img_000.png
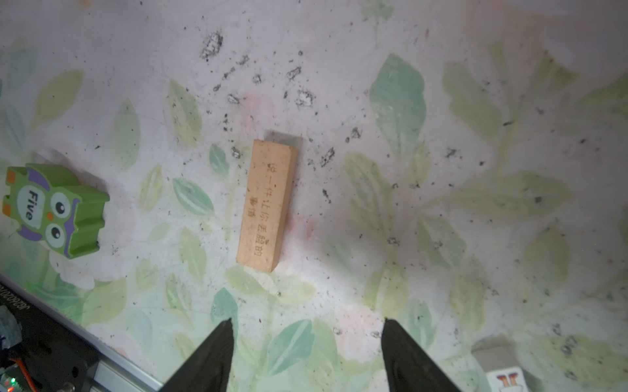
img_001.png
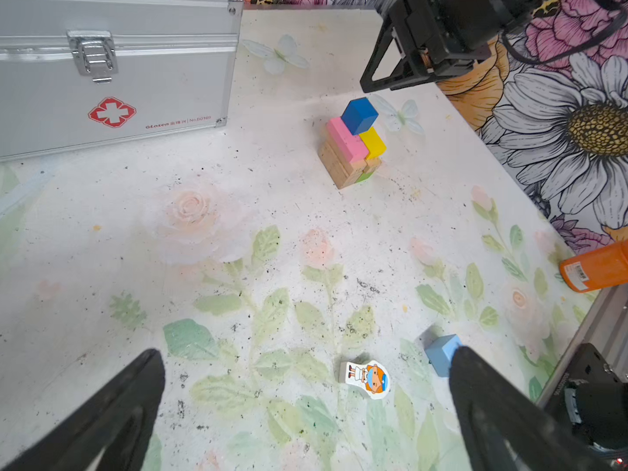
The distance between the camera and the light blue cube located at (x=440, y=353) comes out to 12.8 inches.
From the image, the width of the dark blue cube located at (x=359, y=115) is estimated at 1.6 inches.
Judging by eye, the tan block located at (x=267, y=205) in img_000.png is 5.3 inches from the camera.
